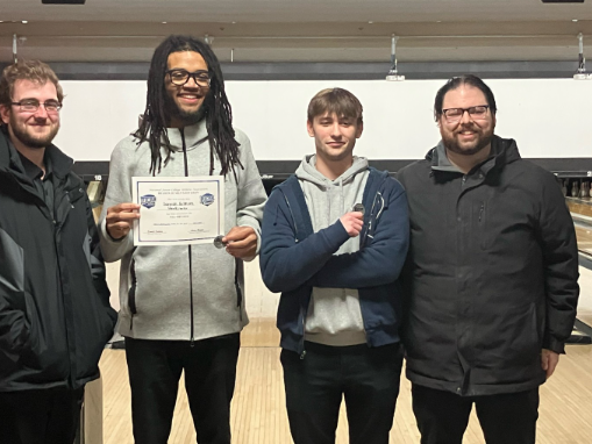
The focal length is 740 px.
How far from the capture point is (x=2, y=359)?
144 cm

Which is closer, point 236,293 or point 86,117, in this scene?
point 236,293

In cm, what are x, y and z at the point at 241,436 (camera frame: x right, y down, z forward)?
(-19, 76, 261)

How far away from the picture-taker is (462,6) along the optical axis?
6.20 meters

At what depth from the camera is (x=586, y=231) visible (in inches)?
300

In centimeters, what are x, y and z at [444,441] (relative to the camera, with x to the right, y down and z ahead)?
(33, 49, 165)

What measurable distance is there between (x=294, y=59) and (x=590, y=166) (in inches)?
169

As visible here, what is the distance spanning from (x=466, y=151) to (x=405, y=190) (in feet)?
0.52

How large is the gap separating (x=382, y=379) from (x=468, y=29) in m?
6.21

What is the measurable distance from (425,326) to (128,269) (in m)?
0.67

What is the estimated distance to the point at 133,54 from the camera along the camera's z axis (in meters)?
8.81

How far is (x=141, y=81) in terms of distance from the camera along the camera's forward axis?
17.6 feet

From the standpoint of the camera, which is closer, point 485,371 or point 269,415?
point 485,371

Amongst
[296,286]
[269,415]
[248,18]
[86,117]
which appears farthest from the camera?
[248,18]

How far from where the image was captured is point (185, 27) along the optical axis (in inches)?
276

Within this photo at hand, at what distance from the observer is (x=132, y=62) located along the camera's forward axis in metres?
9.37

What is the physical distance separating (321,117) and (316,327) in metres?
0.45

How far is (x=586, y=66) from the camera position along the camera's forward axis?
8621mm

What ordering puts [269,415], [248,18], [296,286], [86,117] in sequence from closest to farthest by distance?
[296,286] < [269,415] < [86,117] < [248,18]

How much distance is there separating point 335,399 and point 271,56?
25.5 feet

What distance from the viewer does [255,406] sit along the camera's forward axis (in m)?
2.93

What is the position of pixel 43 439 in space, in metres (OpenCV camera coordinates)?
(-0.53, 0.46, 1.56)
